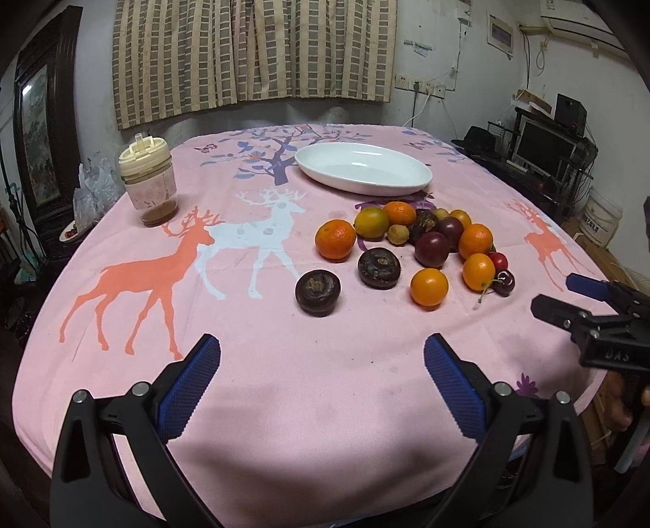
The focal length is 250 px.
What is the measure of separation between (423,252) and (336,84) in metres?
1.15

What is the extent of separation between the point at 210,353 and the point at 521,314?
27.0 cm

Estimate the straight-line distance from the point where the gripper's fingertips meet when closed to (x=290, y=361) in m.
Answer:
0.06

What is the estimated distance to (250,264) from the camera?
25.3 cm

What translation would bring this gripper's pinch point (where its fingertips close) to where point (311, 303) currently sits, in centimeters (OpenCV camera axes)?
(-0.8, -0.6, 7.0)

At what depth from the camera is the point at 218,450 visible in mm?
116

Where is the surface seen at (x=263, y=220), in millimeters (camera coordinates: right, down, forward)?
(-76, -61, 317)

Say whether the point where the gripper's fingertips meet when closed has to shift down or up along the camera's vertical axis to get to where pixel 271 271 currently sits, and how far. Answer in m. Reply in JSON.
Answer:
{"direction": "up", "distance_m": 0.031}

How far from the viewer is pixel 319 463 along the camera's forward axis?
114 millimetres

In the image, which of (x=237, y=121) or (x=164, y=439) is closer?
(x=164, y=439)

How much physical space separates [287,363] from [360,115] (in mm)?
1357

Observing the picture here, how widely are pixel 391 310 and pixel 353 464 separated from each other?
135mm

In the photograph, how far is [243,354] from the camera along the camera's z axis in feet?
0.58

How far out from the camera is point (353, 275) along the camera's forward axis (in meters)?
0.25

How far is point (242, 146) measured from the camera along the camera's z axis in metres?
0.58

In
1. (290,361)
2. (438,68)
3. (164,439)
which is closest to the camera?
(164,439)

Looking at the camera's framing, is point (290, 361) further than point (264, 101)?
No

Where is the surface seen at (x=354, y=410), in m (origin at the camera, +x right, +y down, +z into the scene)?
(0.021, 0.091, 0.140)

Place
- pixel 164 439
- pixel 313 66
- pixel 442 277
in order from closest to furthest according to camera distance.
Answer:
pixel 164 439 < pixel 442 277 < pixel 313 66

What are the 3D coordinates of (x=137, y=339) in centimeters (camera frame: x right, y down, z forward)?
(-16.5, 6.4, 17.2)

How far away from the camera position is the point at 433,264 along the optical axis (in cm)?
24.8

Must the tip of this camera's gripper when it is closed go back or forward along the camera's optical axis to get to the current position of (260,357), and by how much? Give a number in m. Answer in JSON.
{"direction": "forward", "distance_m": 0.044}

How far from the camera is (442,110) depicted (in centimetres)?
116.5

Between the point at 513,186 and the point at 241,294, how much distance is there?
1307 mm

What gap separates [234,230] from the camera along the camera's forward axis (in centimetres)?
29.9

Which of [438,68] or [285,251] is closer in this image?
[285,251]

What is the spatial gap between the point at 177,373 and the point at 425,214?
285 millimetres
